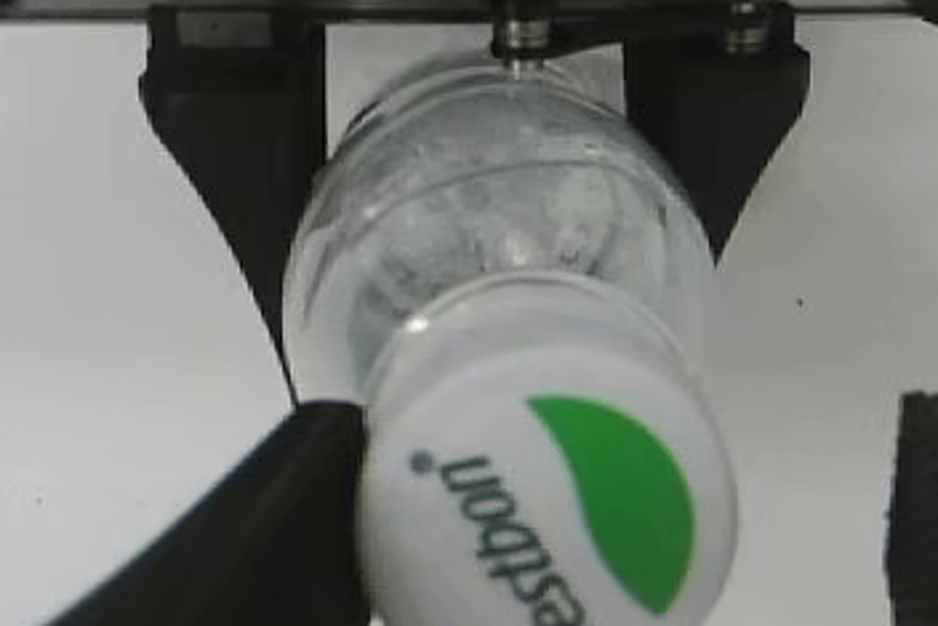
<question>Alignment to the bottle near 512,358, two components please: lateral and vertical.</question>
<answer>Approximately 0.010m left and 0.021m up.</answer>
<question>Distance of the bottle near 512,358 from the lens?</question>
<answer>Its depth is about 0.102m.</answer>
